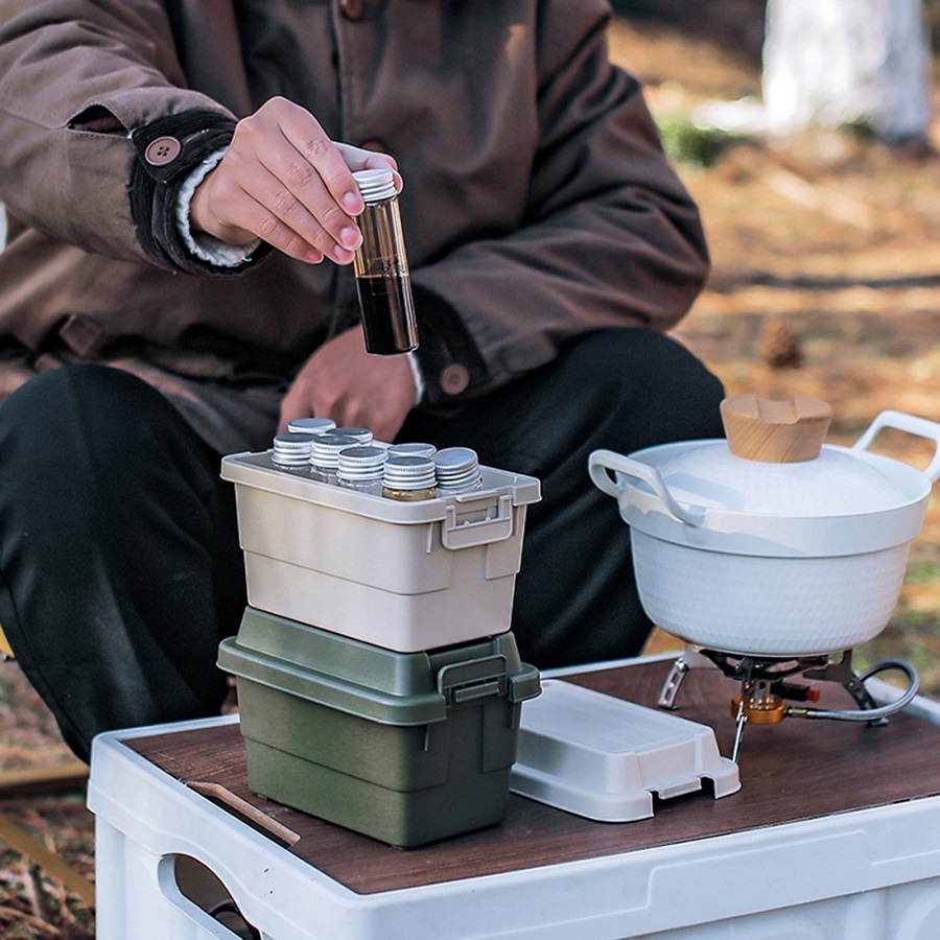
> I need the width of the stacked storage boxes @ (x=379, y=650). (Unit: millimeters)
166
